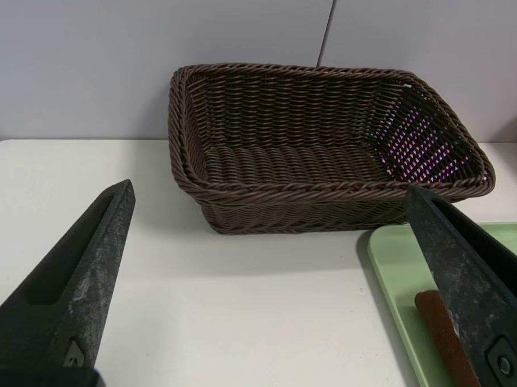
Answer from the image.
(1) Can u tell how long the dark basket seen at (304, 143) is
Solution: 29.6 centimeters
